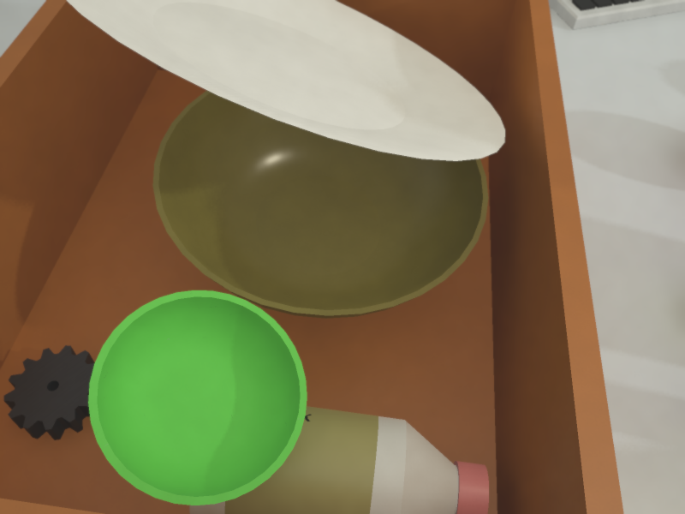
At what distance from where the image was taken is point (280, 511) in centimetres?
25.8

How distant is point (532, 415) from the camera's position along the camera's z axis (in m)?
0.269

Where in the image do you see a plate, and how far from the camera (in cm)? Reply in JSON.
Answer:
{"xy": [312, 70], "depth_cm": 34.1}

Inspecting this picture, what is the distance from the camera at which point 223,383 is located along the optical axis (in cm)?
27.1

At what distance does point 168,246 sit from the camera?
1.327 feet

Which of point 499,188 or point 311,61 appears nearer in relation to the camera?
point 311,61

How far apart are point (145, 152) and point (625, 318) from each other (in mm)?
351

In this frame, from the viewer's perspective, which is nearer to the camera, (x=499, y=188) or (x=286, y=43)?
(x=286, y=43)

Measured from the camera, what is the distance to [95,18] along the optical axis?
238mm

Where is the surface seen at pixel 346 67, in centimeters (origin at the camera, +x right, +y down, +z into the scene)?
(0.2, -11.4, 37.2)

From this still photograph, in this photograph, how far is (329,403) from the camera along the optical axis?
341 millimetres

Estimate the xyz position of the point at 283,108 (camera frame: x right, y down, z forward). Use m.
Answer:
(-0.027, -0.068, 0.281)

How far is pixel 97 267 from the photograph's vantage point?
1.285 feet

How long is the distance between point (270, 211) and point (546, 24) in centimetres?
20.2

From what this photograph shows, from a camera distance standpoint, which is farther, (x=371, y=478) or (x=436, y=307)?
(x=436, y=307)

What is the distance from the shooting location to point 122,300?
37.7 centimetres

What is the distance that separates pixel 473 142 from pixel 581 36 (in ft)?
1.155

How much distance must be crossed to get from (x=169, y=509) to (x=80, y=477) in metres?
0.050
